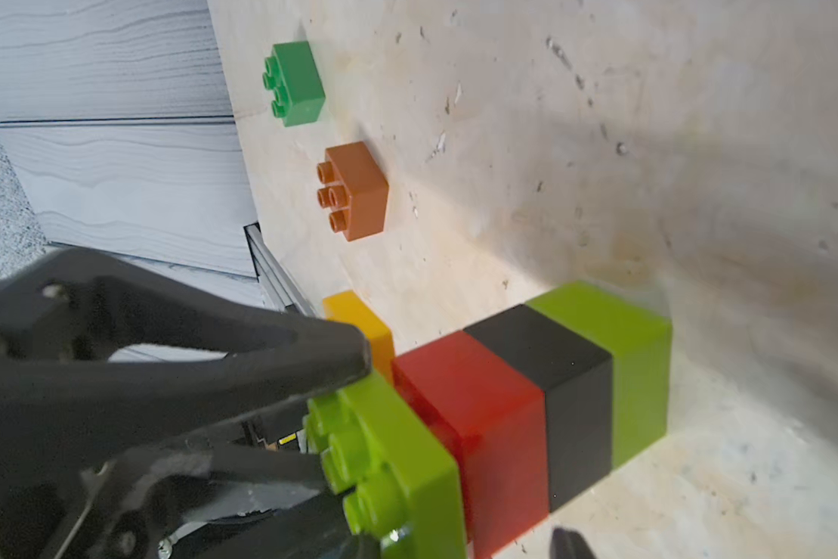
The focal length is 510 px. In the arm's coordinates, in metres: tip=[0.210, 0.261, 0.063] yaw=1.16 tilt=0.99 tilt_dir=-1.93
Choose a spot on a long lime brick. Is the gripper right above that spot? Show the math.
Long lime brick: pixel (421, 480)
Going straight down, the gripper lands at: (477, 541)
Gap right in the picture ≈ -0.002 m
Gap up in the picture ≈ 0.020 m
Picture right, in the arm's axes = (cos(yaw), sin(yaw)) = (cos(1.16), sin(1.16)) = (0.399, 0.917)
Picture up, in the arm's axes = (-sin(yaw), cos(yaw)) = (-0.917, 0.399)
Move = gap right · picture right + gap up · picture up = -0.002 · (0.399, 0.917) + 0.020 · (-0.917, 0.399) = (-0.019, 0.006) m
Target = tip + move = (0.210, 0.261) + (-0.019, 0.006) = (0.191, 0.267) m
Distance to move = √((-0.019)² + 0.006²) = 0.01992 m
Lined up (within 0.02 m)? 0.01992 < 0.02, so yes
